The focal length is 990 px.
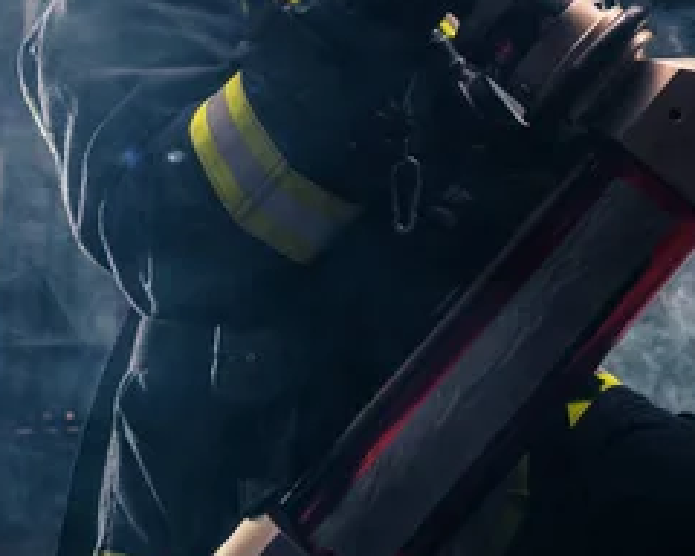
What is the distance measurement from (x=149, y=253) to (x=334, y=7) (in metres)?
0.41

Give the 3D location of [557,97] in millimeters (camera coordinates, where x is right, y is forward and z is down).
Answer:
(263, 1207, -226)

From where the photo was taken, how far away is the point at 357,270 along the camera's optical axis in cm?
145

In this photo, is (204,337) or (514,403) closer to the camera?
(514,403)

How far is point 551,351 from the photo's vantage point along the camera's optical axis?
48.6 inches

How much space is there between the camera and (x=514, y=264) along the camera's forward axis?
127 cm

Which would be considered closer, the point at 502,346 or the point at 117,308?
the point at 502,346

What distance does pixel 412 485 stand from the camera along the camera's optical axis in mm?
1245

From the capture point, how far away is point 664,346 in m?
7.44

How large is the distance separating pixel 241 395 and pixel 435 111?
476mm

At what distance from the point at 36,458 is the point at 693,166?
6.42 metres

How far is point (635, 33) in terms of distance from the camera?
1.20m

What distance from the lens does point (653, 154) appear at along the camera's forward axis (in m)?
1.17

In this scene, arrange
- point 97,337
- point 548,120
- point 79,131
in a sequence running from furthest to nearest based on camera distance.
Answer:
1. point 97,337
2. point 79,131
3. point 548,120

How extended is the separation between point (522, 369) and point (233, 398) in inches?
15.8

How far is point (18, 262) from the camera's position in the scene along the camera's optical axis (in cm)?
714

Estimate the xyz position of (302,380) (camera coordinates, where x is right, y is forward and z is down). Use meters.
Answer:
(-0.06, 1.43, 0.14)

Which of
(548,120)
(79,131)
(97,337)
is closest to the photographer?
(548,120)

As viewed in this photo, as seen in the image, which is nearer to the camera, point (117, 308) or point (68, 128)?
point (68, 128)

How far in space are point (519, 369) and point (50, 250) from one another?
6268 millimetres

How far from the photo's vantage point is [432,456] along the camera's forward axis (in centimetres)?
124

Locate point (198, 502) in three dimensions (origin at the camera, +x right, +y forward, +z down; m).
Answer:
(-0.19, 1.47, 0.30)

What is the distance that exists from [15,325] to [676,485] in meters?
6.33
